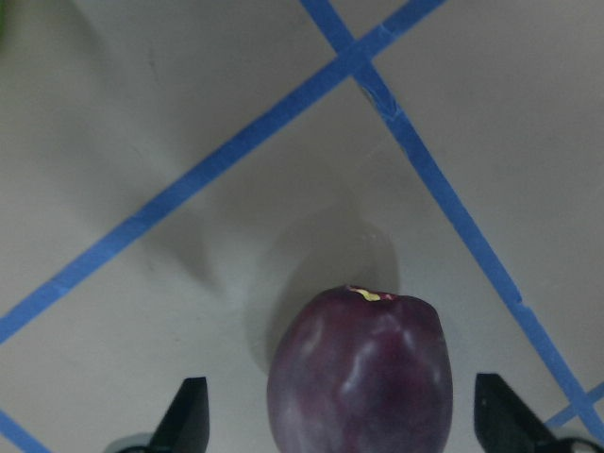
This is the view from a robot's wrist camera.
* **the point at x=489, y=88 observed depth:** 19.9 cm.
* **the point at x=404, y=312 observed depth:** 17.6 cm.
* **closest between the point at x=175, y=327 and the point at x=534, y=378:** The point at x=175, y=327.
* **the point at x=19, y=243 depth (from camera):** 19.2 cm.
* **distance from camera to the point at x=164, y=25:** 17.7 cm.
